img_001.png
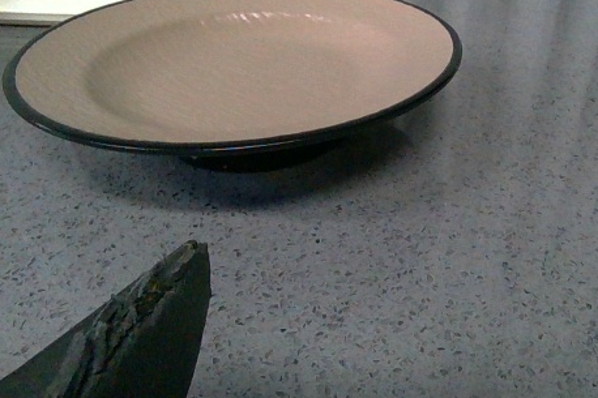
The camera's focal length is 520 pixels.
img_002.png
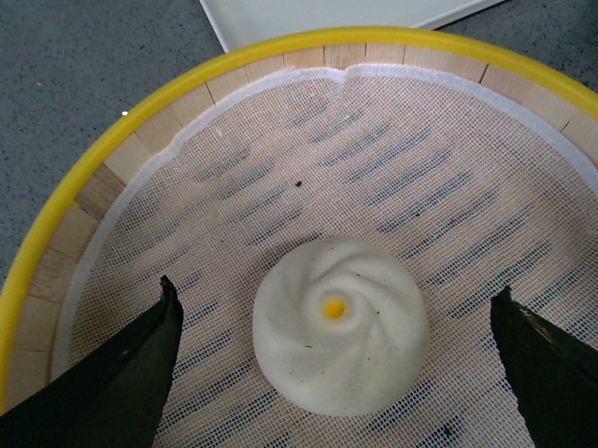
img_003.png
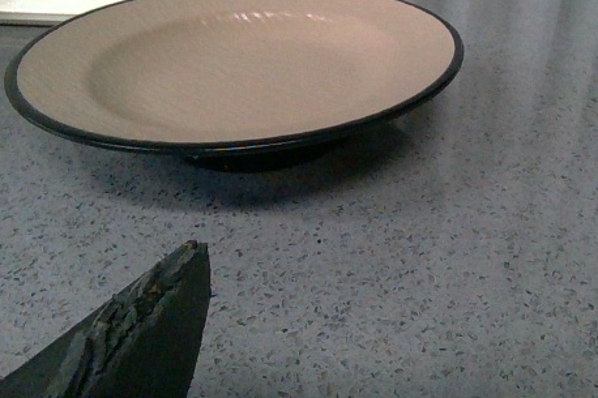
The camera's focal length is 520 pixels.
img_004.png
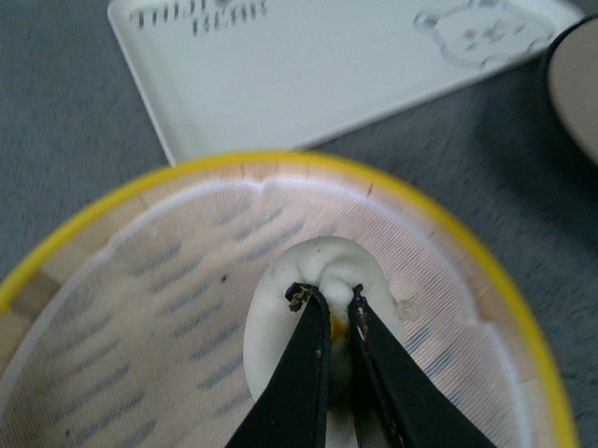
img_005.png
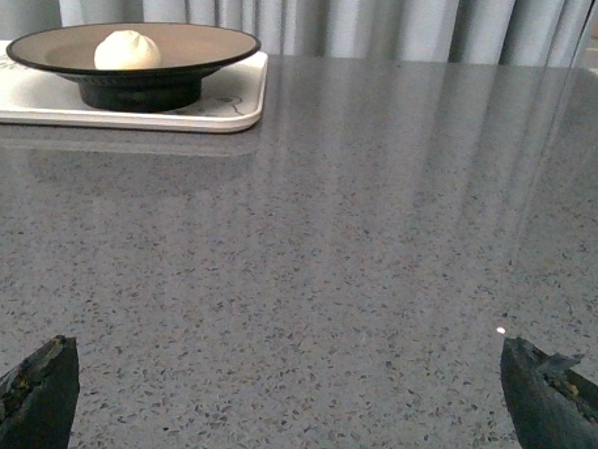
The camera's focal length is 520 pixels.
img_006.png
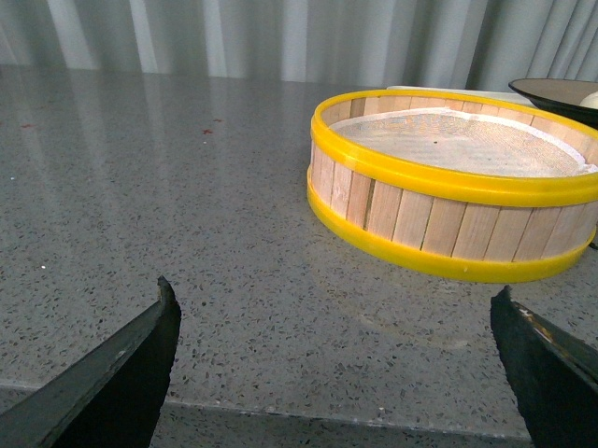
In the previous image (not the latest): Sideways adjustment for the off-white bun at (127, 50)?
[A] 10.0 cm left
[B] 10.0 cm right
[A] 10.0 cm left
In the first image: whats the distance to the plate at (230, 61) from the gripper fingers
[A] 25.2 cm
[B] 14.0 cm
[A] 25.2 cm
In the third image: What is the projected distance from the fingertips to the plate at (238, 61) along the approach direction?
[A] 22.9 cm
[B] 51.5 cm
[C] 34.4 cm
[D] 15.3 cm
[A] 22.9 cm
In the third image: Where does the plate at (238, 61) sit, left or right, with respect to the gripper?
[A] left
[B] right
[A] left
